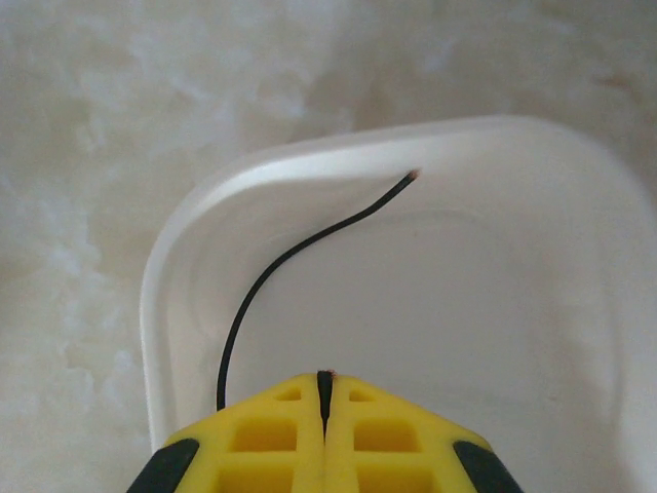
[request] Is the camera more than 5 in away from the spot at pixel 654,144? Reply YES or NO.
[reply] YES
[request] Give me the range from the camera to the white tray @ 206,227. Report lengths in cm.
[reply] 13.0 cm
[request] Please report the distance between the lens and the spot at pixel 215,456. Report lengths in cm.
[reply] 6.0 cm
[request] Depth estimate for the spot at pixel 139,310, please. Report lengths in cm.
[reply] 18.0 cm
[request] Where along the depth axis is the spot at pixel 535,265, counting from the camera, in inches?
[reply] 7.0 in
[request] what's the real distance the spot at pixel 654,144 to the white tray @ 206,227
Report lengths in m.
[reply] 0.223 m
